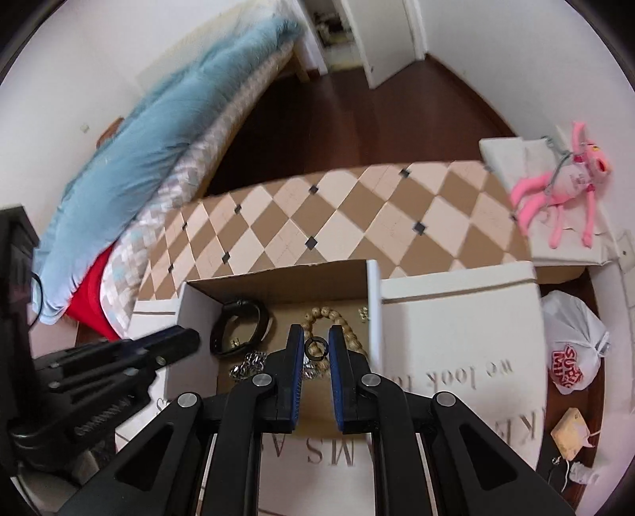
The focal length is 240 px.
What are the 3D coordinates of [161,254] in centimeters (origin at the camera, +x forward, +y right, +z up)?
(38.2, -28.0, 2.9)

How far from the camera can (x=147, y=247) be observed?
0.429 meters

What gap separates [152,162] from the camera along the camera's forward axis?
1.408 feet

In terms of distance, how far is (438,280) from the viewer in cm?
21.3

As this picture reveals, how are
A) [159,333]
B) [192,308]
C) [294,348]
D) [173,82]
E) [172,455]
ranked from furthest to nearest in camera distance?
[173,82] → [192,308] → [159,333] → [294,348] → [172,455]

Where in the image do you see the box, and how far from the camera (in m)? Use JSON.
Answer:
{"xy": [373, 302], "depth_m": 0.152}

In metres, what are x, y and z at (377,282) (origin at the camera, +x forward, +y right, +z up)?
(0.158, 0.041, -0.008)

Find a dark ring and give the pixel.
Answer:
[316,349]

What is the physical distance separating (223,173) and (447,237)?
4.530 feet

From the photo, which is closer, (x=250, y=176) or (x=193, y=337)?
(x=193, y=337)

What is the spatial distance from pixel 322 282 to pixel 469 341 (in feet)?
0.469

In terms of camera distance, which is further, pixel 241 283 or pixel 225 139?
pixel 225 139

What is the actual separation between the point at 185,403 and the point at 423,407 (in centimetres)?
7.5

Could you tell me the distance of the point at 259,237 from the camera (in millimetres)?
312

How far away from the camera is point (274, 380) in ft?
0.249

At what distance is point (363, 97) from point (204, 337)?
1.600 metres

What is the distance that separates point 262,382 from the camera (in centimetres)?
7.5

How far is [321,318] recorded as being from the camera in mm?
234

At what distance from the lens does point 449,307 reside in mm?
199
